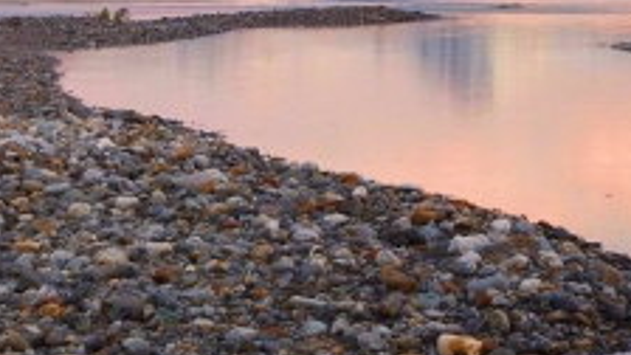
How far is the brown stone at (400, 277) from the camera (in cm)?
1007.0
